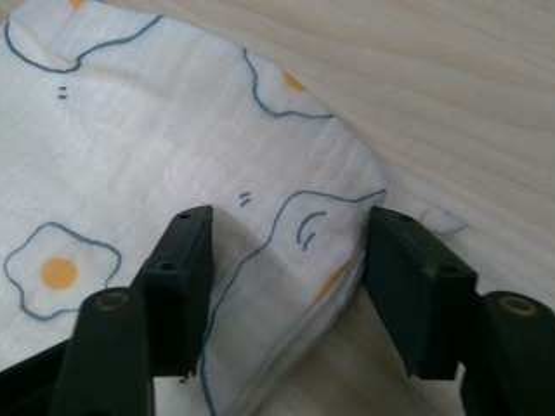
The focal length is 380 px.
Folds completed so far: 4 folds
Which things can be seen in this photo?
A patterned cloth, a pale wood-grain surface and two black gripper fingers are in view.
So how far away from us is the spot at column 214, row 370 in this picture in centimeters?
8.2 cm
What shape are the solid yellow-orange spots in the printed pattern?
The solid yellow-orange spots are round.
Which is closer to where the photo was taken from, the spot at column 404, row 328 or the spot at column 205, row 134?
the spot at column 404, row 328
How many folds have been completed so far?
So far, 4 folds have been completed.
Depth estimate for the cloth at pixel column 146, row 156, please. [centimeters]
9.6 cm
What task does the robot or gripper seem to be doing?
Handling or folding a cloth
